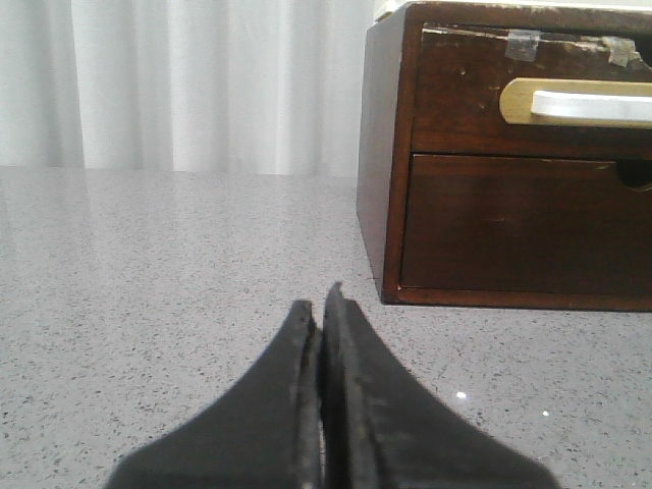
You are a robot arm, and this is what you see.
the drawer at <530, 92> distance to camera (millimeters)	325
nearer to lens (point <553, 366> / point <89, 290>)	point <553, 366>
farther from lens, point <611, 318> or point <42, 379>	point <611, 318>
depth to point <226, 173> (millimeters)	796
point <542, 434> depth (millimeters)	252
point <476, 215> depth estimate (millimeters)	354
